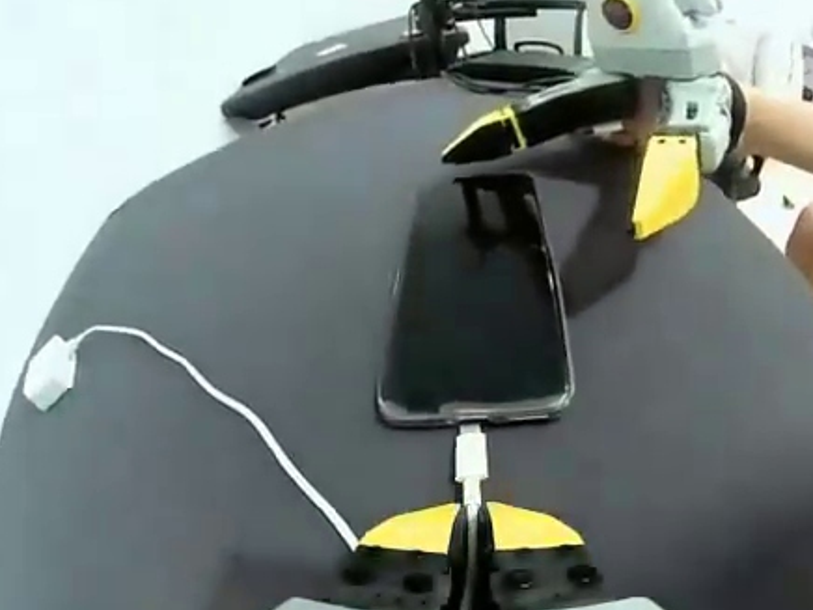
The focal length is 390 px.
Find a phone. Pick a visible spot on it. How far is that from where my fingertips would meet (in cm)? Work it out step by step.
Where the fingertips would meet: at (454, 481), depth ≈ 12.4 cm
Phone: at (476, 308), depth ≈ 17.6 cm
Ahead = object depth − fingertip depth = 17.6 − 12.4 = 5.2 cm
Right of the fingertips ≈ 0.9 cm
Down from the fingertips ≈ -6.0 cm
Distance = √(ahead² + right² + down²) = √(5.2² + 0.9² + (-6.0)²) = 8.0 cm
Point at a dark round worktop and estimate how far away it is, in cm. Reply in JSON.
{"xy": [194, 235], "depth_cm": 28.1}
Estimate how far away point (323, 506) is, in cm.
12.7
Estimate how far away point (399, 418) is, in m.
0.15
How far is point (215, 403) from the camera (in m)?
0.16
